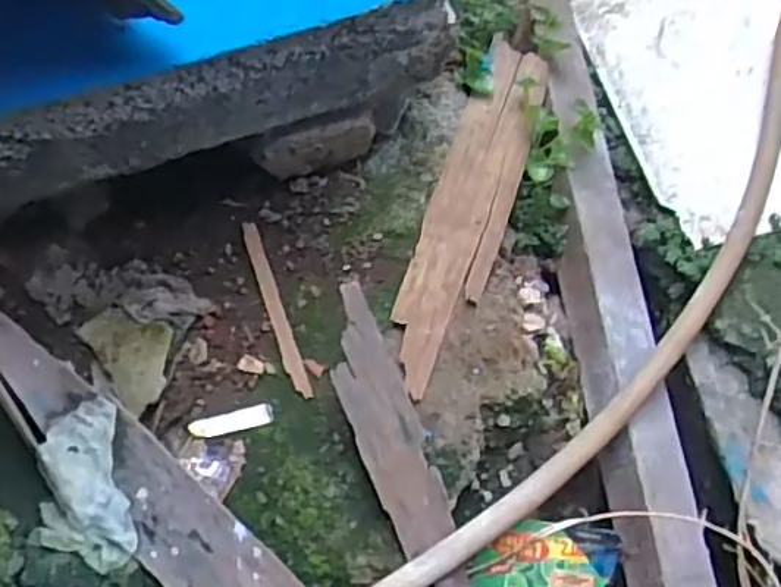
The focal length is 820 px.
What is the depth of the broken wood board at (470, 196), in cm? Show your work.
Endpoints: (530, 52), (412, 400)
Physical span ≈ 29.6 cm
Span in pixels = √((530 - 412)² + (400 - 52)²) = 367 px
Distance = focal length × physical span / span in pixels = 820 × 29.6 / 367 = 66.1 cm
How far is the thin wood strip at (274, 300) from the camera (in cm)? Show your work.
Endpoints: (244, 222), (305, 398)
Physical span ≈ 14.4 cm
Span in pixels = √((305 - 244)² + (398 - 222)²) = 186 px
Distance = focal length × physical span / span in pixels = 820 × 14.4 / 186 = 63.5 cm
